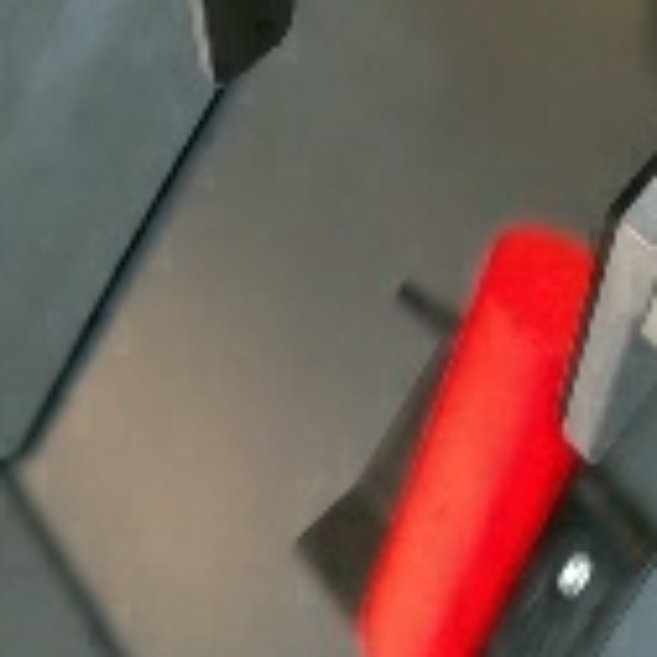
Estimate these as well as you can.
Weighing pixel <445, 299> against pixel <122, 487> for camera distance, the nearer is pixel <445, 299>.
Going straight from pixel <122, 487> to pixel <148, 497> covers 1.8 centimeters.
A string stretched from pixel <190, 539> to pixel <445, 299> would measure 16.7 centimeters.
